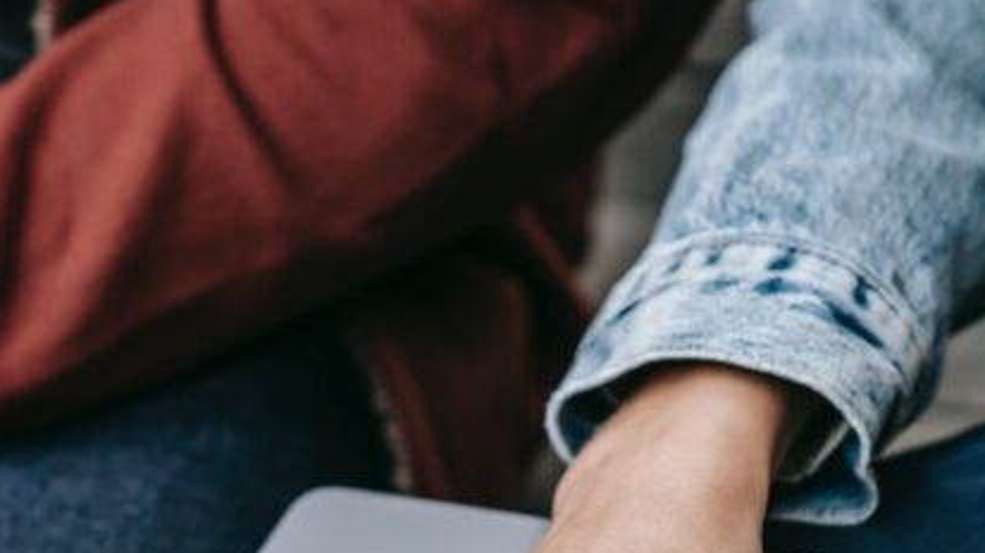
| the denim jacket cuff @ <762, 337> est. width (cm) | 10 |
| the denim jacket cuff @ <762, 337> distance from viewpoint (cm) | 95 |
